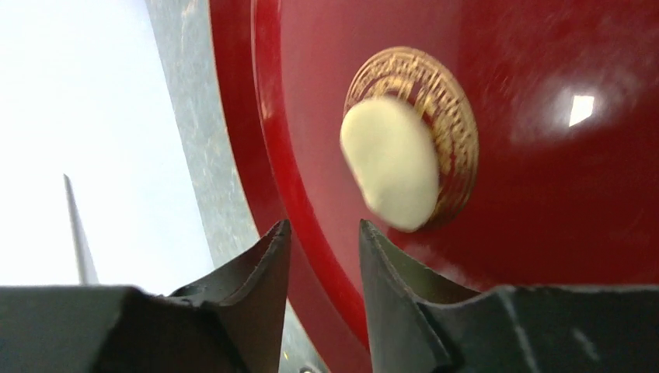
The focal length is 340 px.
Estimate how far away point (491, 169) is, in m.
0.102
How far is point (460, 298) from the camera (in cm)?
6.8
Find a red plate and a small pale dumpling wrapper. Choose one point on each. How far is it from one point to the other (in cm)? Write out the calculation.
Red plate: at (545, 202), depth ≈ 9.1 cm
Small pale dumpling wrapper: at (392, 163), depth ≈ 13.0 cm
Difference across the image ≈ 3.7 cm
Depth difference = 13.0 - 9.1 = 3.9 cm
Straight-line distance = √(difference across the image² + depth difference²) = √(3.7² + 3.9²) = 5.4 cm
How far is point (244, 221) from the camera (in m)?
0.390
